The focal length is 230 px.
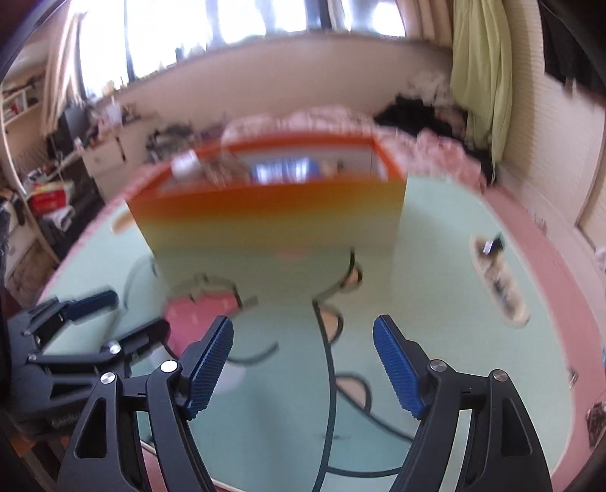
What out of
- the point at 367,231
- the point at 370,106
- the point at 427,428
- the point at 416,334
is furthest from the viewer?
the point at 370,106

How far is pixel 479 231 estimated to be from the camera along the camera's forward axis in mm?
202

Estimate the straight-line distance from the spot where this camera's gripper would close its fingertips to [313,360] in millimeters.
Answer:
35

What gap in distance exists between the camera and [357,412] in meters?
0.11

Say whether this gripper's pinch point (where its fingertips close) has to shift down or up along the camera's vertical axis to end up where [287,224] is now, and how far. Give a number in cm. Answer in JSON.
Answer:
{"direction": "up", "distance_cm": 6.4}

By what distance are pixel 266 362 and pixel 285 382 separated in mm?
20

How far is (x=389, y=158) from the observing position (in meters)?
0.18

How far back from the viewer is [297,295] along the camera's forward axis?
18.8cm

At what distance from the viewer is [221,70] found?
976 mm

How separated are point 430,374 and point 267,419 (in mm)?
103

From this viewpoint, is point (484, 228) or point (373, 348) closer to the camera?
point (373, 348)

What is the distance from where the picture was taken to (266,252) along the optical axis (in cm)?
22.7

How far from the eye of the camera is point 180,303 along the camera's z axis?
19.5 centimetres

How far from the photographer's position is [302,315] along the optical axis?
173 millimetres

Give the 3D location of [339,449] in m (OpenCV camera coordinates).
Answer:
(0.022, 0.107, 0.096)

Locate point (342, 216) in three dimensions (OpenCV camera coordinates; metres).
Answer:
(0.034, -0.033, 0.184)

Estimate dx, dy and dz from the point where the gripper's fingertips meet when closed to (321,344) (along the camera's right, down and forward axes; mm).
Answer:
(13, 23, 23)

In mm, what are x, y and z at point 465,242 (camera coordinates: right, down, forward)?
(167, -15, 195)

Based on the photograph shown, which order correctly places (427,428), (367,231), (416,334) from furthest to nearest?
1. (367,231)
2. (416,334)
3. (427,428)

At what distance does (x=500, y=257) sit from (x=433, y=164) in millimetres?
458

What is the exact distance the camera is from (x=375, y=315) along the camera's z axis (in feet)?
0.53

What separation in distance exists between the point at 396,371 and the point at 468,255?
167 millimetres

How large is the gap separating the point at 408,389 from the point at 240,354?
122mm

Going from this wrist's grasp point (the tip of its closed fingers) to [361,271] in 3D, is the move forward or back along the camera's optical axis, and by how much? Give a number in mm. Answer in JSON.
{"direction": "forward", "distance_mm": 67}

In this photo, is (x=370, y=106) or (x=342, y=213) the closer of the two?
(x=342, y=213)

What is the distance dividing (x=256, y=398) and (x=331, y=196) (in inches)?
5.92
